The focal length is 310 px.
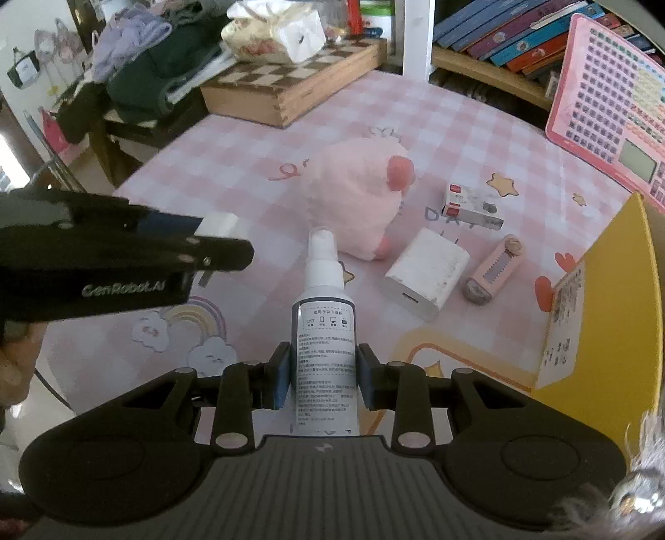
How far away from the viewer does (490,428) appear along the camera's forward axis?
0.054 metres

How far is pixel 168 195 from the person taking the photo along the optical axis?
0.965 ft

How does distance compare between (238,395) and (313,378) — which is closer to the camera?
(238,395)

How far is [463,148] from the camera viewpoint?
300 mm

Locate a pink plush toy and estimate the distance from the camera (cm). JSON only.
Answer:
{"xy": [353, 195], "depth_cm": 18.3}

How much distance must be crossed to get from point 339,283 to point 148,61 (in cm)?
53.0

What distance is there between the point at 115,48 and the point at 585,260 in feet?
2.498

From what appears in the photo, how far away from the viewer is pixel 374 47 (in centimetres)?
39.0

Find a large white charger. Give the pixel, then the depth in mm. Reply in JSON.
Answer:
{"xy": [428, 272], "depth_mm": 194}

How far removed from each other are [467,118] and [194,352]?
406 mm

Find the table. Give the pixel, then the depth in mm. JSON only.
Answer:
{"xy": [233, 141], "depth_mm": 333}

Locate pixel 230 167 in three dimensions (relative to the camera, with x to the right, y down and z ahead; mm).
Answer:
(-96, -116, 306)

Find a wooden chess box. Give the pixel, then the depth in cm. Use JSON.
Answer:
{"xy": [291, 92], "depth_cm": 30.8}

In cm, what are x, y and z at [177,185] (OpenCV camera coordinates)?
(-15.5, -9.8, 30.1)

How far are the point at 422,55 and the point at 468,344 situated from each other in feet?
1.379

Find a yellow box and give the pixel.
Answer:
(615, 299)

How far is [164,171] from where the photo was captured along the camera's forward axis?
1.047 feet

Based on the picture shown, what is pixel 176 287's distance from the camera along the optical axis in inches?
4.34

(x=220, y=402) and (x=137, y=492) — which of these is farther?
(x=220, y=402)

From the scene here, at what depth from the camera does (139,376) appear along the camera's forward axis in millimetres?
196

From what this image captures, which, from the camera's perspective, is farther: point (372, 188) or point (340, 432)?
point (372, 188)

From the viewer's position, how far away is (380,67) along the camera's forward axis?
428 millimetres
